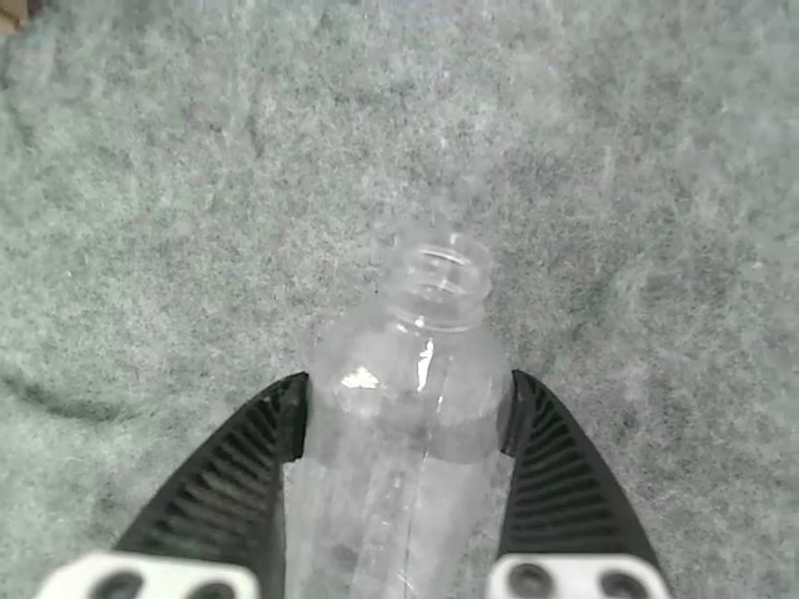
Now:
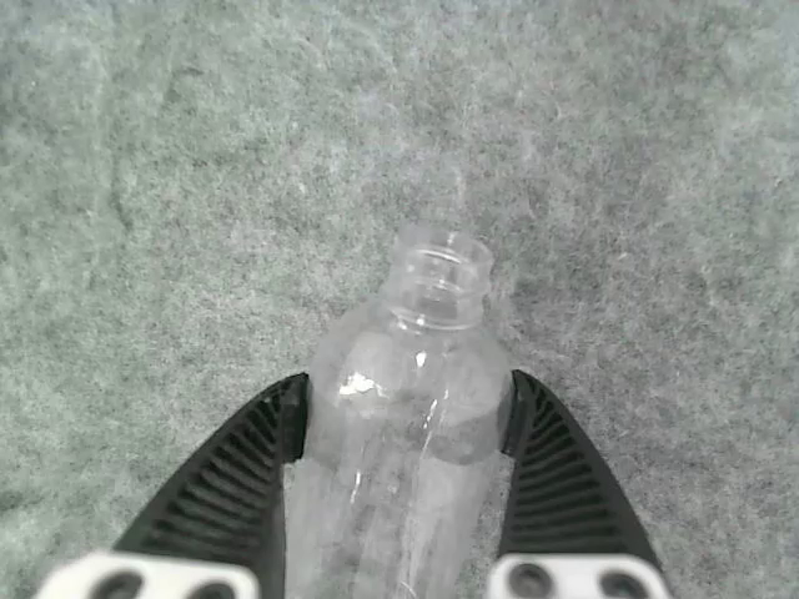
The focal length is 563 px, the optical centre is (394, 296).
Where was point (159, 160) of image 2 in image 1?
[301, 89]
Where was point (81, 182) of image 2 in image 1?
[217, 100]
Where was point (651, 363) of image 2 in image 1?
[760, 378]
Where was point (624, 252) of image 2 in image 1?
[758, 262]
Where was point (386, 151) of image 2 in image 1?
[536, 118]
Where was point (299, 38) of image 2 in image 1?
out of view
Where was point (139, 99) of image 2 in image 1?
[290, 20]
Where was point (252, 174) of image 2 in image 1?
[394, 119]
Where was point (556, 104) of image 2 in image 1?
[721, 97]
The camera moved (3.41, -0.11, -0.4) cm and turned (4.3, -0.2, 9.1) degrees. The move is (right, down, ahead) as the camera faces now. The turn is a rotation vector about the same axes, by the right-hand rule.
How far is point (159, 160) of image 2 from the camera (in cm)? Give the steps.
Same point in image 1: (301, 89)
Lens distortion: small
Without the rotation = (301, 89) rotated by (-4.3, 0.2, -9.1) degrees = (278, 152)
Parallax in x = 278 - 159 = 119 px
Pixels from centre = 278 - 394 = -116 px
Depth = (focal length · move right - pixels from centre · move ahead) / parallax = (563 · 3.41 - (-116) · (-0.4)) / 119 = (1919.83 - 46.4) / 119 = 1873.43 / 119 = 15.7 cm
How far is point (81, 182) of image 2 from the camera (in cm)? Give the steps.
Same point in image 1: (217, 100)
Lens distortion: small
Without the rotation = (217, 100) rotated by (-4.3, 0.2, -9.1) degrees = (198, 176)
Parallax in x = 198 - 81 = 117 px
Pixels from centre = 198 - 394 = -196 px
Depth = (focal length · move right - pixels from centre · move ahead) / parallax = (563 · 3.41 - (-196) · (-0.4)) / 117 = (1919.83 - 78.4) / 117 = 1841.43 / 117 = 15.7 cm
